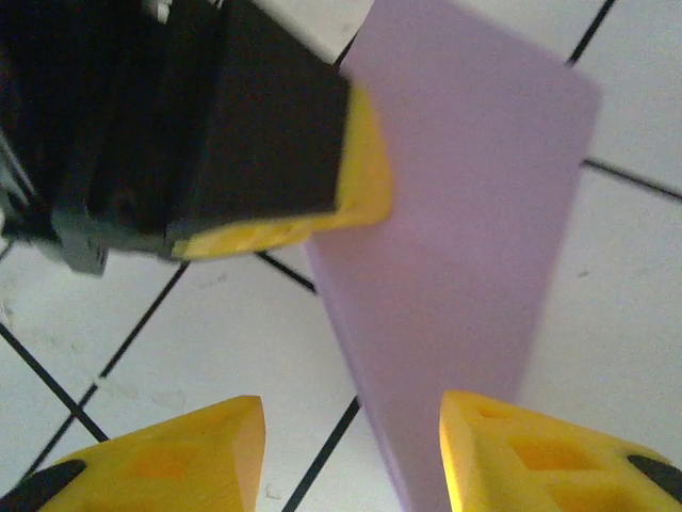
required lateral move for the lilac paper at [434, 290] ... right
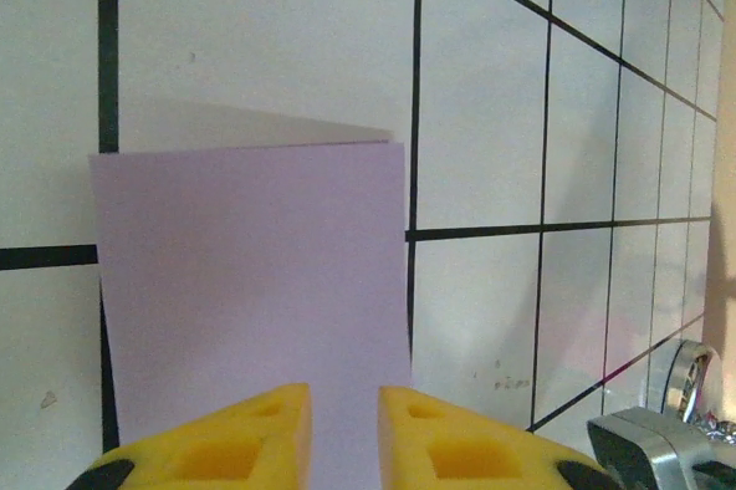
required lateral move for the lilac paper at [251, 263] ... left
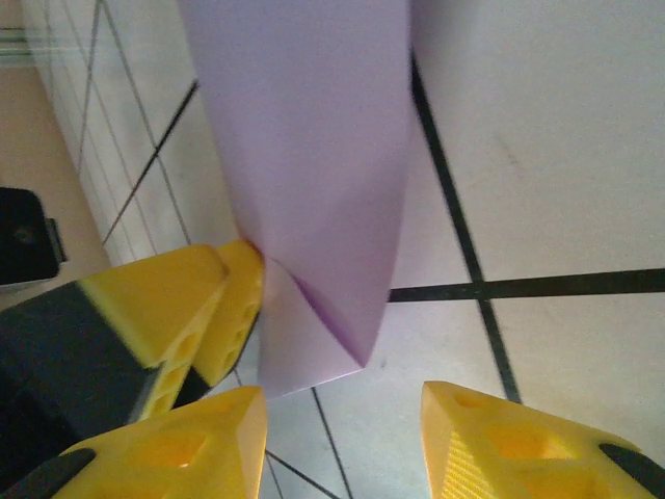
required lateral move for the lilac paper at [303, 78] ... left
